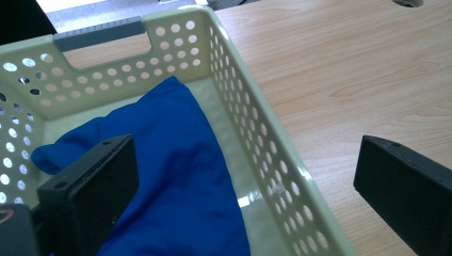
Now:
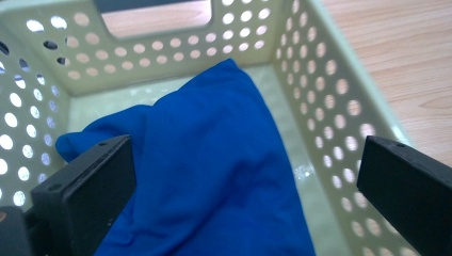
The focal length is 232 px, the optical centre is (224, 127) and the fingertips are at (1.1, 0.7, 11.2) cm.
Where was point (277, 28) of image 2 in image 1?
[206, 48]
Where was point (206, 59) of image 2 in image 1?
[155, 78]
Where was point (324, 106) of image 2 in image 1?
[245, 102]
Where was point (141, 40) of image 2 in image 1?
[97, 68]
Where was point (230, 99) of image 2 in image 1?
[170, 106]
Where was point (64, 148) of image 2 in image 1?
[38, 158]
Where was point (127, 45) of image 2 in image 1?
[87, 74]
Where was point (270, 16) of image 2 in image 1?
[198, 40]
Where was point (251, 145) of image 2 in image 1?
[185, 139]
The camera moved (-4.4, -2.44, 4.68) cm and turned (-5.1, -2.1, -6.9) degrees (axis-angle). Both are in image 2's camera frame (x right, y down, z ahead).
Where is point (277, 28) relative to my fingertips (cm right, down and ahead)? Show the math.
In image 1: (206, 48)
Lens distortion: small
With the camera's turn undone = (206, 48) rotated by (5.1, 2.1, 6.9) degrees = (225, 23)
Parallax in x = 225 − 277 = -52 px
Pixels from centre = 225 − 224 = 1 px
Depth = (focal length × move right − pixels from centre × move ahead) ÷ parallax = (232 × (-4.4) − 1 × 4.68) ÷ (-52) = (-1020.8 − 4.68) ÷ (-52) = -1025.48 ÷ (-52) = 19.7 cm
Right of the camera = (x − centre x) × depth ÷ focal length = (277 − 224) × 19.7 ÷ 232 = 4.5 cm
Down from the camera = (y − centre y) × depth ÷ focal length = (28 − 127) × 19.7 ÷ 232 = -8.4 cm
From the fingertips = (right, down, depth) − fingertips = (4.5, -8.4, 19.7) − (1.1, 0.7, 11.2) = (3.4, -9.1, 8.5) cm
Between the fingers? no
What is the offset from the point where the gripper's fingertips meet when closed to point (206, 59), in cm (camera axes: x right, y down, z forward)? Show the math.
In image 1: (155, 78)
Lens distortion: small
With the camera's turn undone = (155, 78) rotated by (5.1, 2.1, 6.9) degrees = (170, 49)
Parallax in x = 170 − 206 = -36 px
Pixels from centre = 170 − 224 = -54 px
Depth = (focal length × move right − pixels from centre × move ahead) ÷ parallax = (232 × (-4.4) − (-54) × 4.68) ÷ (-36) = (-1020.8 − (-252.72)) ÷ (-36) = -768.08 ÷ (-36) = 21.3 cm
Right of the camera = (x − centre x) × depth ÷ focal length = (206 − 224) × 21.3 ÷ 232 = -1.7 cm
Down from the camera = (y − centre y) × depth ÷ focal length = (59 − 127) × 21.3 ÷ 232 = -6.2 cm
From the fingertips = (right, down, depth) − fingertips = (-1.7, -6.2, 21.3) − (1.1, 0.7, 11.2) = (-2.8, -6.9, 10.1) cm
Between the fingers? no
